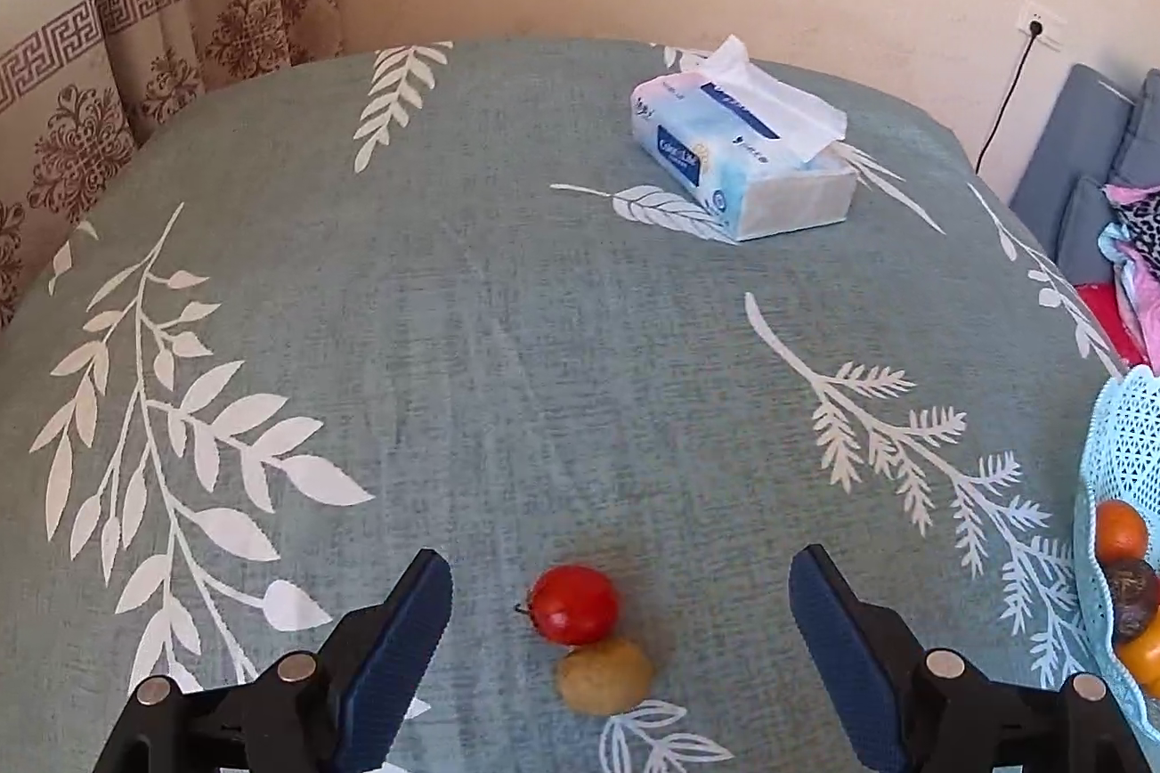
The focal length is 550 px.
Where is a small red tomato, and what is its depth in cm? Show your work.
Position in the image: (573, 599)
Edges: (526, 605), (617, 605)
Size in the image = 617 − 526 = 91 px
True size ≈ 2.8 cm
Distance from the camera = focal length × true size / size in the image = 550 × 2.8 / 91 = 16.9 cm
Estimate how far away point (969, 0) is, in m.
0.76
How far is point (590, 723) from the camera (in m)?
0.15
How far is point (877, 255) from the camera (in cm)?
30.0
